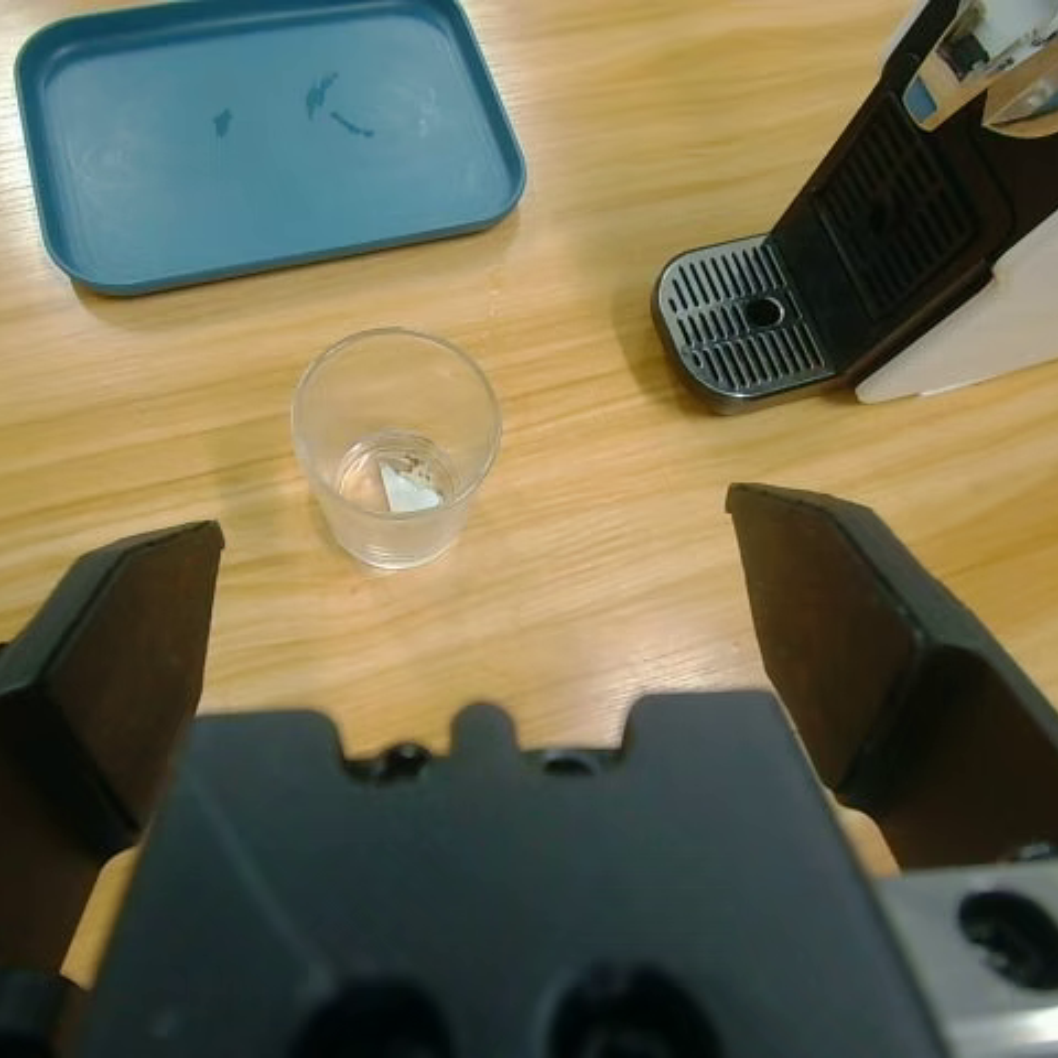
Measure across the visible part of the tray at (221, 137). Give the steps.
True size: about 24.2 cm
Edge pixels: (31, 169), (492, 84)
Apparent size = sqrt((492 - 31)^2 + (169 - 84)^2) = 469 px
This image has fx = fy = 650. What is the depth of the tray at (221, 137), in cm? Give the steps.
Distance from the camera = focal length * true size / apparent size = 650 * 24.2 / 469 = 33.5 cm
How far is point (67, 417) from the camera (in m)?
0.295
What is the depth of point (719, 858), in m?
0.046
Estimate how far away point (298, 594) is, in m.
0.288
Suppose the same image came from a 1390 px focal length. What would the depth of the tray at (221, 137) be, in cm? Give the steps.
Distance from the camera = focal length * true size / apparent size = 1390 * 24.2 / 469 = 71.7 cm
